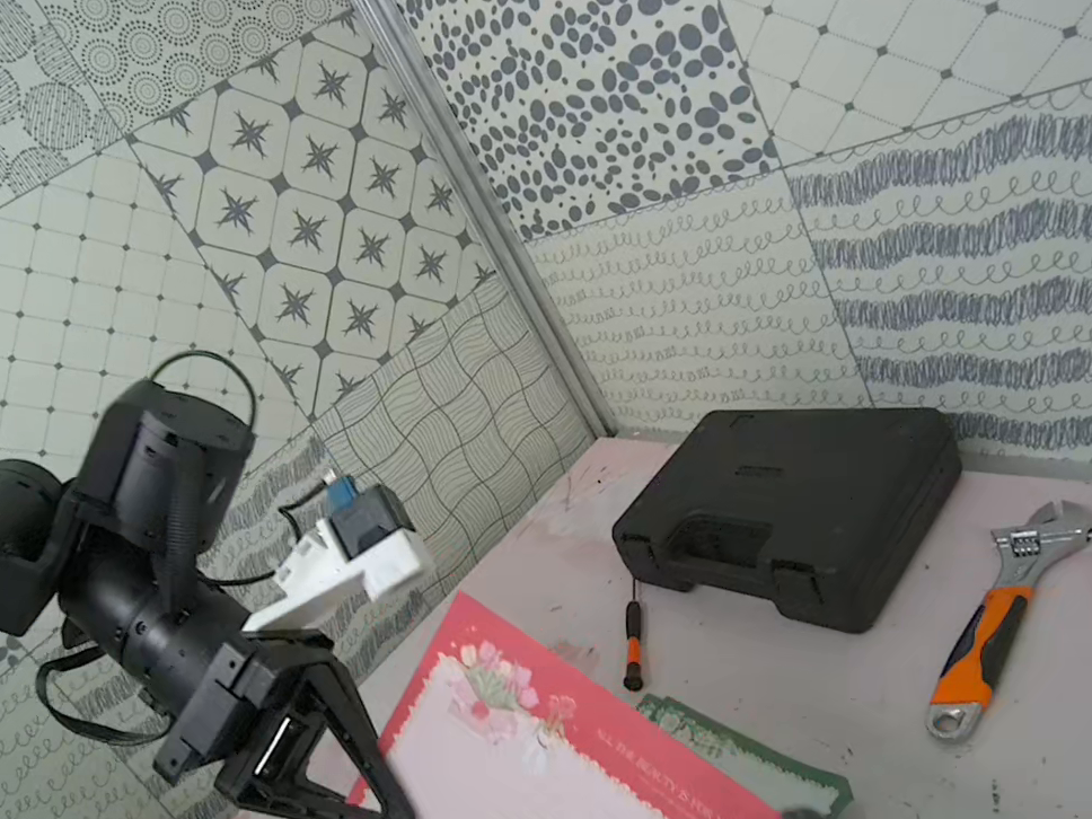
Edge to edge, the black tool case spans 22.6 centimetres.
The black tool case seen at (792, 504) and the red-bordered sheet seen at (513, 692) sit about 36.2 centimetres from each other.
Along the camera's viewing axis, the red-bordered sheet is 34.2 centimetres out.
